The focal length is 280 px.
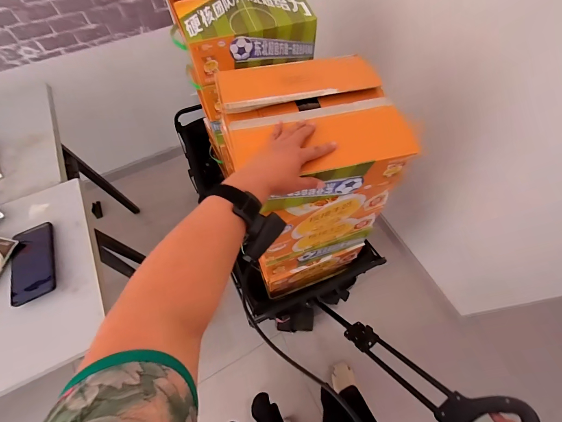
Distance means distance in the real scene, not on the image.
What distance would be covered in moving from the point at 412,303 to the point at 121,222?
1.616m

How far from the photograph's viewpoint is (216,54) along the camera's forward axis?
642 millimetres

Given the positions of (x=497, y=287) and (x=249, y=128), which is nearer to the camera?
(x=249, y=128)

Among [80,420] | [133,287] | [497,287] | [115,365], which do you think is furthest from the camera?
[497,287]

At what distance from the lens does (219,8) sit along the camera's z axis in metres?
0.640

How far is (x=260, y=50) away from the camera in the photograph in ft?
2.186

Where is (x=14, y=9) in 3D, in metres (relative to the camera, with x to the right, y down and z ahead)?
(-0.816, -0.623, 0.884)

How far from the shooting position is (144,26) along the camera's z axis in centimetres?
106.5

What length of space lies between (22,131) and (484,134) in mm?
1319

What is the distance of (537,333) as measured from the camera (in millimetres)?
1673

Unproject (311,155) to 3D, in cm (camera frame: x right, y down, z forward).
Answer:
(4.9, -8.9, 43.4)

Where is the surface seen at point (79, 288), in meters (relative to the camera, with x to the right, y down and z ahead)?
(-0.410, 0.157, 0.603)

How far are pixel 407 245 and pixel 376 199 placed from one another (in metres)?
0.843

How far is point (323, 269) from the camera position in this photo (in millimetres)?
914

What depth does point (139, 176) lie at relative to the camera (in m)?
1.499

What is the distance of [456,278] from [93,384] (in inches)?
54.01

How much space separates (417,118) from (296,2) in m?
0.618

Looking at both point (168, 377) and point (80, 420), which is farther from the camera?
point (168, 377)

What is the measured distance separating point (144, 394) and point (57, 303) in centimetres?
54.7

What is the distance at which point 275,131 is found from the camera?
46.7 cm

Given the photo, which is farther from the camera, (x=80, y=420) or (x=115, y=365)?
(x=115, y=365)

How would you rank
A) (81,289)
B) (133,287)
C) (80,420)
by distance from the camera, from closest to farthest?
1. (80,420)
2. (133,287)
3. (81,289)

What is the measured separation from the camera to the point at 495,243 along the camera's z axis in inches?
39.34
